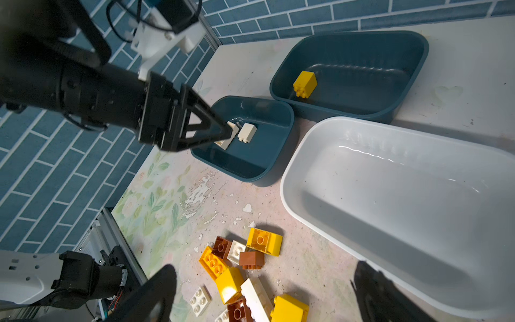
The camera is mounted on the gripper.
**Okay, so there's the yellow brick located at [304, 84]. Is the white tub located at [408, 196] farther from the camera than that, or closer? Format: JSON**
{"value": "closer"}

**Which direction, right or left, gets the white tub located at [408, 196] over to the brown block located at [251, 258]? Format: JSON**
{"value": "left"}

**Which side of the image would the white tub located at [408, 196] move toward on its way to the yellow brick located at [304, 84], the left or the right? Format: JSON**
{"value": "left"}

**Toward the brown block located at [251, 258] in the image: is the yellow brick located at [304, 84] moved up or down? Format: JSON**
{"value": "down"}

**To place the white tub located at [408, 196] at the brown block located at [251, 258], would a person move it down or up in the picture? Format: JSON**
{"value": "down"}

